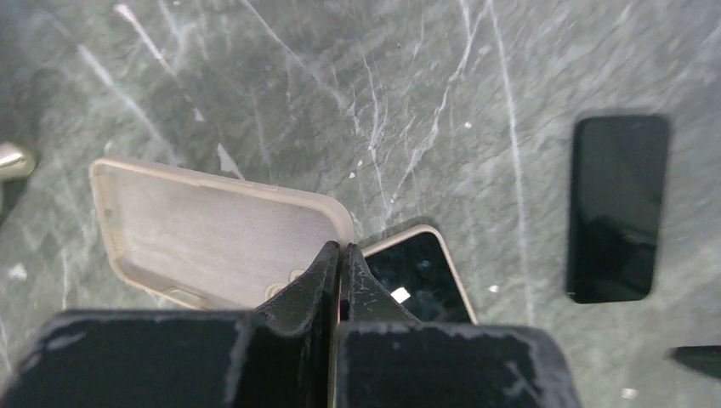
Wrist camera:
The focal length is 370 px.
**Question:** need width of the phone seen at [619, 142]
I need it in m. Return JSON.
**Answer:** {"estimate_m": 0.074}

**Question:** Give me a length estimate for the phone seen at [619, 142]. I need it in m. Return JSON.
**Answer:** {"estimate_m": 0.144}

**Question:** The phone seen at [619, 142] and the beige case seen at [208, 268]: which is further from the camera? Return JSON.
**Answer:** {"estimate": "phone"}

